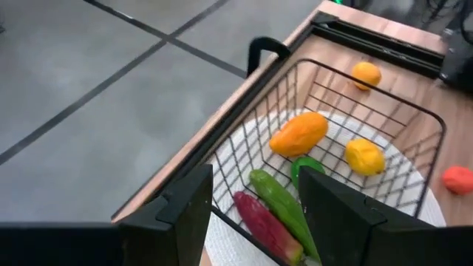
To set a cup down as far from the orange-red toy fruit at (457, 177) as possible, which side of the image should it go on, right or left?
A) left
B) right
A) left
If the column index for the orange-red toy fruit at (457, 177) were accidentally copied from the green cucumber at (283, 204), would it be too small or too large, with columns numbered left to right?
A) too small
B) too large
A) too small
Would an arrow drawn from the gripper pointing away from the green cucumber aim to the right or left?
A) right
B) left
B) left
